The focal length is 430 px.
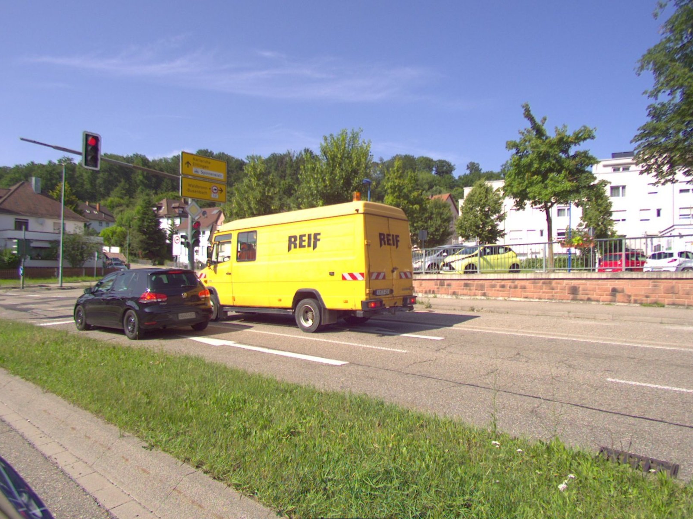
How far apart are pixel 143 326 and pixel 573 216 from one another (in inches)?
2150

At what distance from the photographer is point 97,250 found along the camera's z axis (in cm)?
5160

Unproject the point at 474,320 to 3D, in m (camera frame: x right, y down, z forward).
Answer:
(3.24, 1.50, 10.96)

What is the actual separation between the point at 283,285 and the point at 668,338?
25.3 feet

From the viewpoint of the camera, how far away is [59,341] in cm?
759

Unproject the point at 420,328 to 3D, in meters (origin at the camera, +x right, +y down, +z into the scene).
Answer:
(1.68, 1.53, 9.85)

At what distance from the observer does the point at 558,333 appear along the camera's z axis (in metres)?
8.76

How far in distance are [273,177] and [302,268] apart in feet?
80.4

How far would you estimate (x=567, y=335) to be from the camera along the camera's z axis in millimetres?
8625

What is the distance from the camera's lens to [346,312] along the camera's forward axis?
1056cm

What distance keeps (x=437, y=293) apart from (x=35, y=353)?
43.6 ft

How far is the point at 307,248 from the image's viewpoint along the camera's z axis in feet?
31.5

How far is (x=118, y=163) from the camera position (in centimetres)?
1702

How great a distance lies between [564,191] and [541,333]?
7.96m

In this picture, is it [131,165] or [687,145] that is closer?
[131,165]

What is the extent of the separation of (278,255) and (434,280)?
8559mm

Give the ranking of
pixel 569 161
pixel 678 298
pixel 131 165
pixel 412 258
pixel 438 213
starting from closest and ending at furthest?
1. pixel 412 258
2. pixel 678 298
3. pixel 569 161
4. pixel 131 165
5. pixel 438 213

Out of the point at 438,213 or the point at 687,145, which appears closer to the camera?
the point at 687,145

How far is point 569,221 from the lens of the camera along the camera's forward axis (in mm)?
52820

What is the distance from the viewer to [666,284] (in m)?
12.3

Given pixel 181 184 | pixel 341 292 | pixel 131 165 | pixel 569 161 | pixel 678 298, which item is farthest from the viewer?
pixel 181 184

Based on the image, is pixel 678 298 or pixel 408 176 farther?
pixel 408 176

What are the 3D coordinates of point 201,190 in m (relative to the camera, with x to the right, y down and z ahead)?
(-6.48, -3.04, 19.33)
